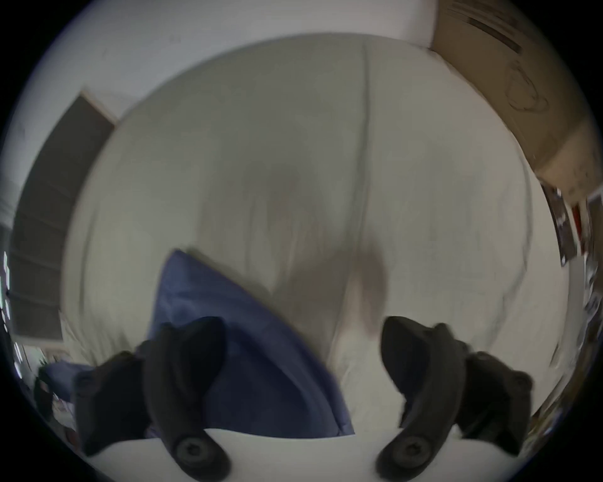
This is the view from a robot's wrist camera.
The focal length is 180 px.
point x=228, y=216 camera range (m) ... 0.125
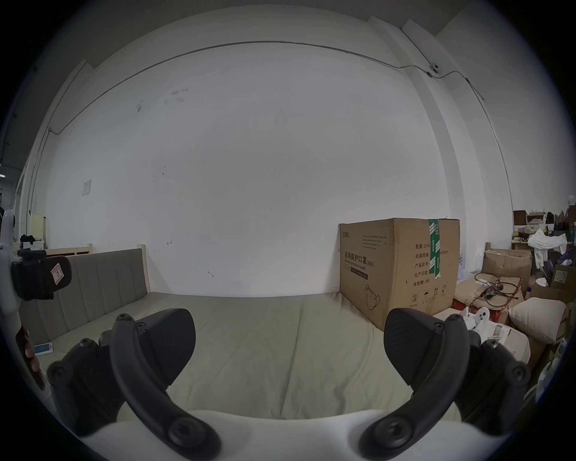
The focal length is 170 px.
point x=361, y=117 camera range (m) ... 1.210
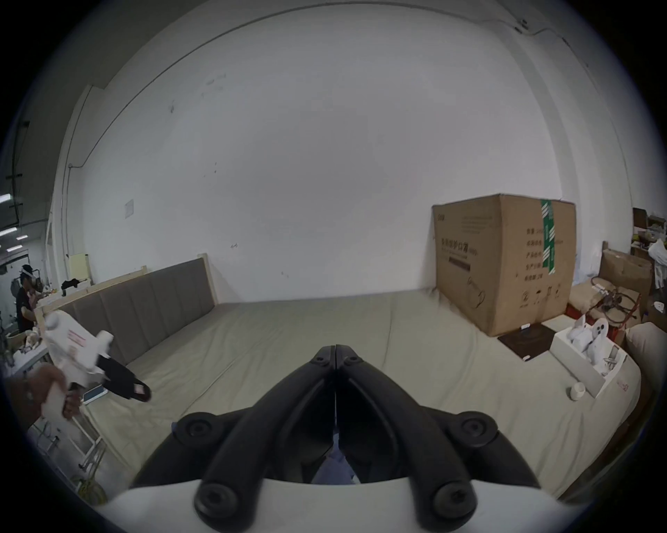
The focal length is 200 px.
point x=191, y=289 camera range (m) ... 1.039
